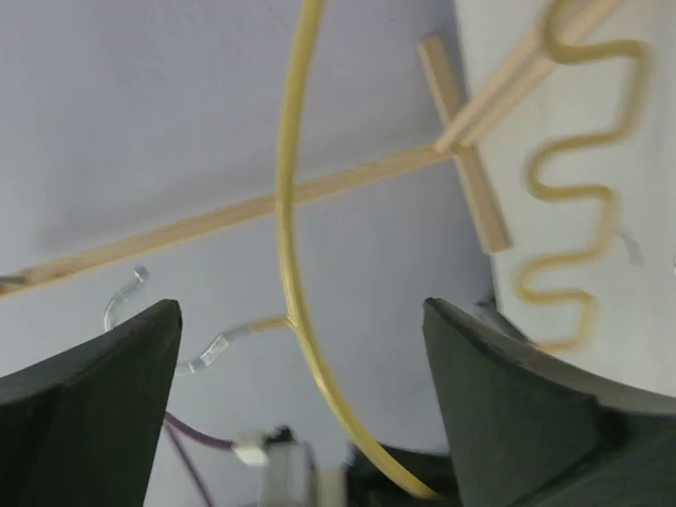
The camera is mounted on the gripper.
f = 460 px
the surface at (296, 344) depth (from camera):
706 mm.
viewer distance to the surface at (278, 313):
677 mm.
spatial distance the surface at (353, 218) to the surface at (614, 395):
576 mm.
